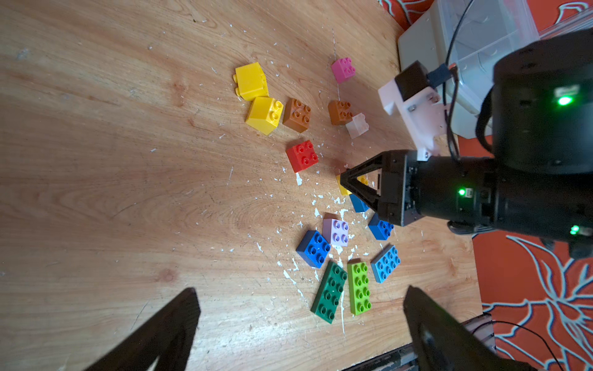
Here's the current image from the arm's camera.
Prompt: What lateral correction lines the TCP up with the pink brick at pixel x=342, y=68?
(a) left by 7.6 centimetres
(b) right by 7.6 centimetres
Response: (b) right by 7.6 centimetres

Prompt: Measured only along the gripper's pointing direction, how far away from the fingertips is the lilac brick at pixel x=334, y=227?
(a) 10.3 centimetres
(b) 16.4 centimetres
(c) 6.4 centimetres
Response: (b) 16.4 centimetres

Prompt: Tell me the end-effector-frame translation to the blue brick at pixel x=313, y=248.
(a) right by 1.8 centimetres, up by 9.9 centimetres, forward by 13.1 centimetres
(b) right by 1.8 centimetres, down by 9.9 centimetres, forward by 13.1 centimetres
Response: (b) right by 1.8 centimetres, down by 9.9 centimetres, forward by 13.1 centimetres

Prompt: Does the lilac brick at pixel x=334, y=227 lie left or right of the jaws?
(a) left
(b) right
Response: (b) right

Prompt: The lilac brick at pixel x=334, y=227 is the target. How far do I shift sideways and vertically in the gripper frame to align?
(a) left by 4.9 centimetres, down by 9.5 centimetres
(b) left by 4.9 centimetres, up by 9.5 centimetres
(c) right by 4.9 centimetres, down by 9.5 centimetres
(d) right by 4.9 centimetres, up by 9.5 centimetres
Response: (c) right by 4.9 centimetres, down by 9.5 centimetres

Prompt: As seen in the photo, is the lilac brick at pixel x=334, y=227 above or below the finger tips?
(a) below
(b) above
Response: (b) above

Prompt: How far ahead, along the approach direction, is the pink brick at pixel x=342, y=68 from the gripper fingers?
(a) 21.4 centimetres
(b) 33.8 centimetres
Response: (b) 33.8 centimetres

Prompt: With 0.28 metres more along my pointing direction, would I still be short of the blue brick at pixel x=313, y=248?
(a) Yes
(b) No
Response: (b) No

